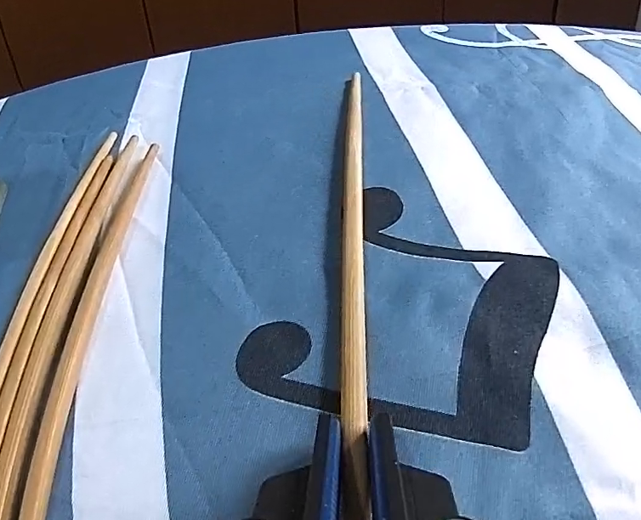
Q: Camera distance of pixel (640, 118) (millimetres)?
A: 245 mm
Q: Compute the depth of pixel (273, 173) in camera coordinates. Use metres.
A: 0.215 m
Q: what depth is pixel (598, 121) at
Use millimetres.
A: 240 mm
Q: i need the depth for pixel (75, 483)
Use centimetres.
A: 12.3 cm
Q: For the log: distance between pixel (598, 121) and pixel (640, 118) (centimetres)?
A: 3.3 cm
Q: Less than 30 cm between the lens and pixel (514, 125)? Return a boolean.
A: true
